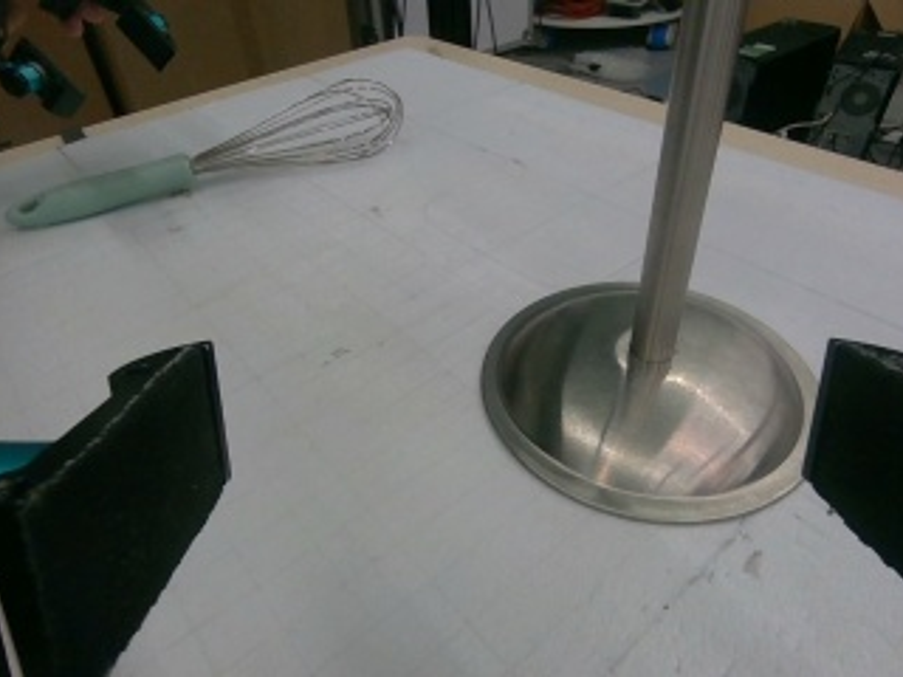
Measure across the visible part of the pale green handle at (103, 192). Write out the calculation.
Physical span ≈ 12.9 cm
Edges: (7, 219), (189, 169)
Span in the image = sqrt((189 - 7)^2 + (219 - 169)^2) = 189 px
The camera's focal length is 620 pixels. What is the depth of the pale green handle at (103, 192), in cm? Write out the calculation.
Distance = focal length * physical span / span in the image = 620 * 12.9 / 189 = 42.3 cm
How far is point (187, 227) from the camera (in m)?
0.418
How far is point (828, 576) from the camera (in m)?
0.202
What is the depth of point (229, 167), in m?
0.482
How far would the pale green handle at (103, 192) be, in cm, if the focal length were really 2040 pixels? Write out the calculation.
Distance = focal length * physical span / span in the image = 2040 * 12.9 / 189 = 139.2 cm
